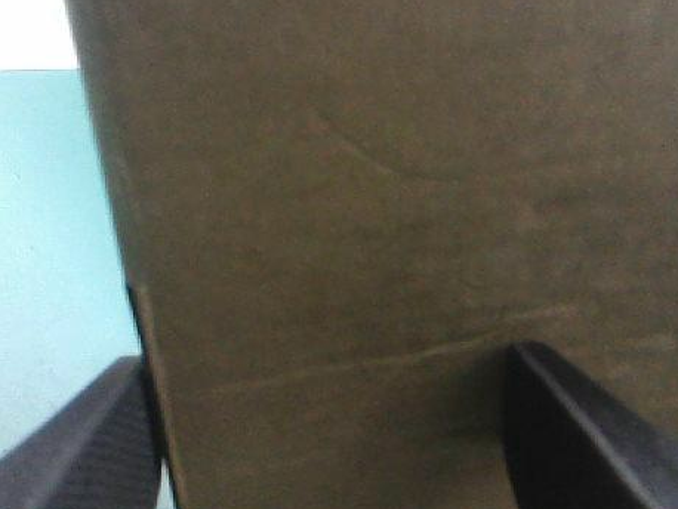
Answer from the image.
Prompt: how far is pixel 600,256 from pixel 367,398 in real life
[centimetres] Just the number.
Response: 4.3

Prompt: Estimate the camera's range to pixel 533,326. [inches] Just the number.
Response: 4.7

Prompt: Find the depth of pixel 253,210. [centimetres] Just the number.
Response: 10.3

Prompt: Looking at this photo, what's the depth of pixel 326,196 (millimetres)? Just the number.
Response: 104

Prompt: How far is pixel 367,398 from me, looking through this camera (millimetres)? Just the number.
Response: 119

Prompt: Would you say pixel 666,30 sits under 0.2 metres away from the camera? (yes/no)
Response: yes

